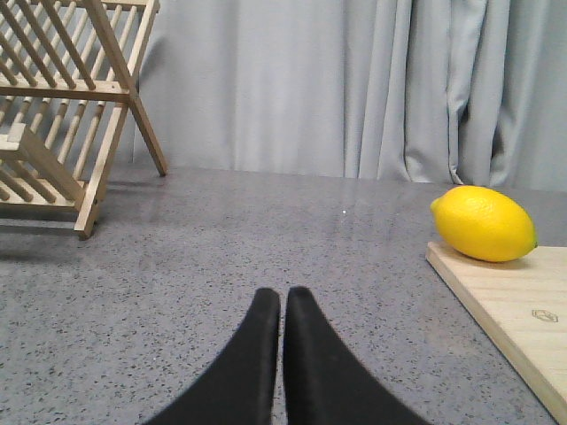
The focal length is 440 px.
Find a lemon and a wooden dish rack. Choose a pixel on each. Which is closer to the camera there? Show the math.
Lemon: pixel (485, 224), depth ≈ 37.6 cm
Wooden dish rack: pixel (65, 106), depth ≈ 54.3 cm
Comparison: 37.6 < 54.3
Closer to the camera: lemon
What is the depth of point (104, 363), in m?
0.267
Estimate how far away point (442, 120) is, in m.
0.727
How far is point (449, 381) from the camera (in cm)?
26.9
